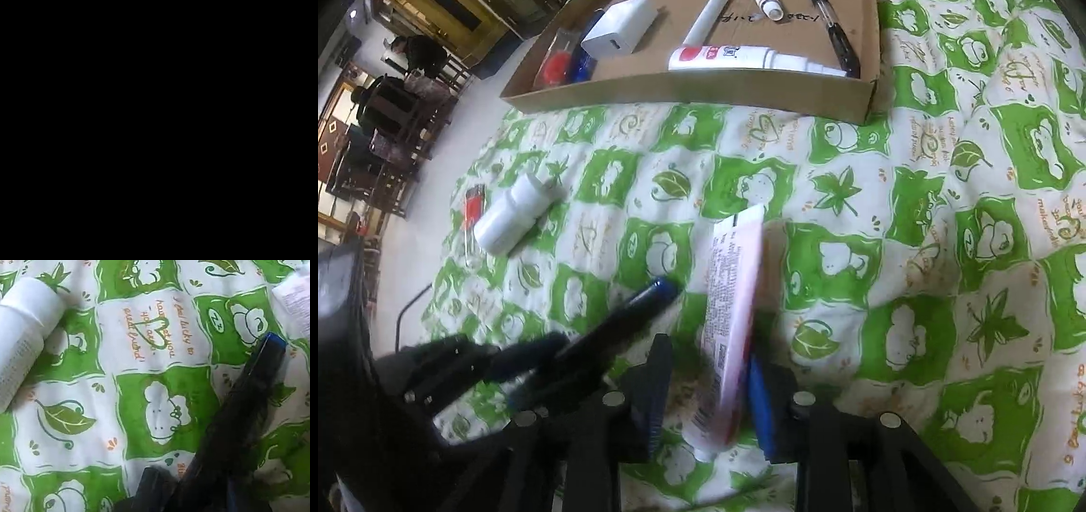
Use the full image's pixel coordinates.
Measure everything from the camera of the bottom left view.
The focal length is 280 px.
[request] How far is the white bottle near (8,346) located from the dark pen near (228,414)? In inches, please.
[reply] 4 in
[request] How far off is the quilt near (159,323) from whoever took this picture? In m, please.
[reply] 0.13 m
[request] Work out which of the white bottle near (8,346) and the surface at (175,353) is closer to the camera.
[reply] the white bottle near (8,346)
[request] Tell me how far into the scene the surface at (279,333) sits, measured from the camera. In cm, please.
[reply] 13 cm
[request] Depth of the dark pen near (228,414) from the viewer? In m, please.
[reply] 0.11 m
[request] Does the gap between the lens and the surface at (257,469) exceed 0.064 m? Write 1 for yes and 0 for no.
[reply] 1
